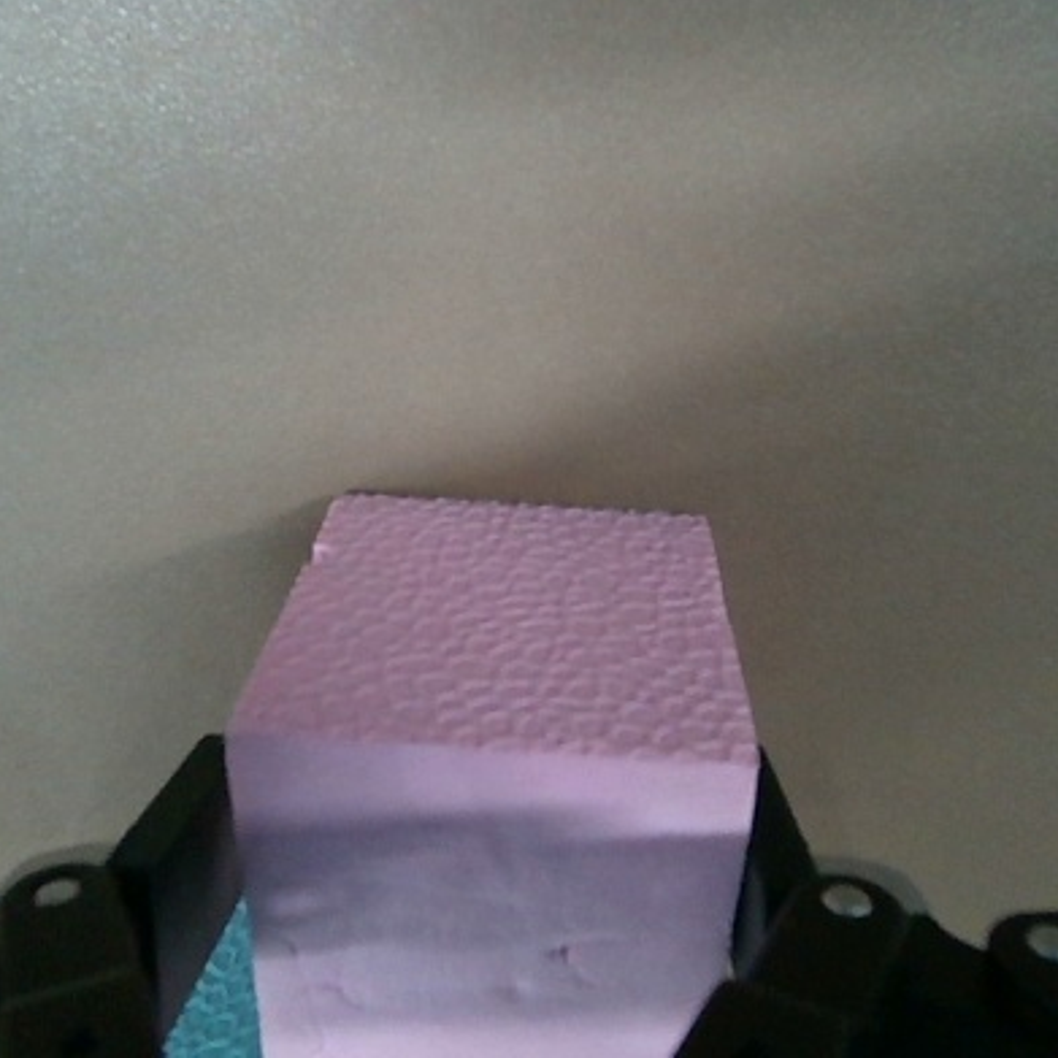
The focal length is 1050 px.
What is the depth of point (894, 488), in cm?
16.9
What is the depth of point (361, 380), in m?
0.163
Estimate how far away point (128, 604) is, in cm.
17.9
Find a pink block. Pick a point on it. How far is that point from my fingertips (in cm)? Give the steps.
Where the fingertips would meet: pixel (481, 816), depth ~ 16.4 cm
Pink block: pixel (493, 753), depth ~ 11.6 cm
Ahead = object depth - fingertip depth = 11.6 - 16.4 = -4.8 cm
Right of the fingertips ~ 0.4 cm
Down from the fingertips ~ -2.5 cm
Distance = sqrt(ahead**2 + right**2 + down**2) = sqrt((-4.8)**2 + 0.4**2 + (-2.5)**2) = 5.4 cm
